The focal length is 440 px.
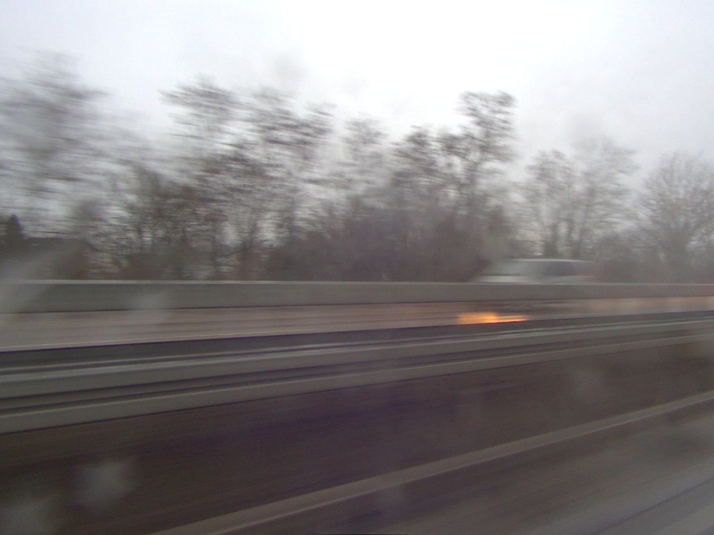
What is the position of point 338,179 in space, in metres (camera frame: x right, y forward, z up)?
(-1.09, 25.18, 4.82)

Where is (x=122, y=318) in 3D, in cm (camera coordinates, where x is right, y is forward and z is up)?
(-153, 290, -32)

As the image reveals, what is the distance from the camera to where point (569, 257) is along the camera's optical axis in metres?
32.0

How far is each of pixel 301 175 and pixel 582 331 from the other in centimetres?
1688

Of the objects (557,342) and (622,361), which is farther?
(622,361)

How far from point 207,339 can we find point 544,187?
3081cm

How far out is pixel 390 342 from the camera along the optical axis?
3.80 meters

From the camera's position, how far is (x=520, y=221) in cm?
3085

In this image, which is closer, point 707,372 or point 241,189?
point 707,372

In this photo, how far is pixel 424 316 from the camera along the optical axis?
4496mm

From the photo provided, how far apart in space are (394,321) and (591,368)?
317 centimetres

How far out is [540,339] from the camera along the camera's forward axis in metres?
4.72

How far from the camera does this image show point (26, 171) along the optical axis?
17.0 metres

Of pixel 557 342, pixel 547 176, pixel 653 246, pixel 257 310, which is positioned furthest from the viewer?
pixel 653 246

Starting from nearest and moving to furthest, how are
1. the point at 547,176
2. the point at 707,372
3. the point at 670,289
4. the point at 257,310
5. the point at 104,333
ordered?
the point at 104,333 → the point at 257,310 → the point at 707,372 → the point at 670,289 → the point at 547,176

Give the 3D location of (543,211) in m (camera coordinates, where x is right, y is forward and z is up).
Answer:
(12.87, 30.20, 3.68)

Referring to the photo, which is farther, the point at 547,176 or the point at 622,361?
the point at 547,176

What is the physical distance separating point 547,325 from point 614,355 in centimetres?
243

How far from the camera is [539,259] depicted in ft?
100.0

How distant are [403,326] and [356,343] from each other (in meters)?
0.96

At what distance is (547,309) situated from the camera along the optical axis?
6007 millimetres

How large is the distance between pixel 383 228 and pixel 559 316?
57.2 feet

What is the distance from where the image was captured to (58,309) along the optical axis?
2784mm
